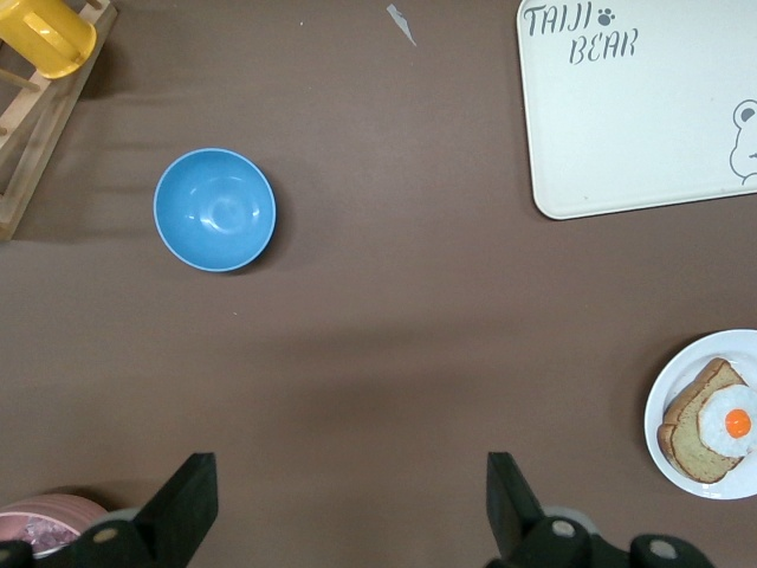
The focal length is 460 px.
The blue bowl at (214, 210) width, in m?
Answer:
Approximately 0.139 m
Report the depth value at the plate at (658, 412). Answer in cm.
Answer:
Approximately 57.2 cm
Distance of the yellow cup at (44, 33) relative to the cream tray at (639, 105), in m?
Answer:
Approximately 0.646 m
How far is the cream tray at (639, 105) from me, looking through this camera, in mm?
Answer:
Approximately 546 mm
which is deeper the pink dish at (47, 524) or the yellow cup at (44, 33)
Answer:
The pink dish
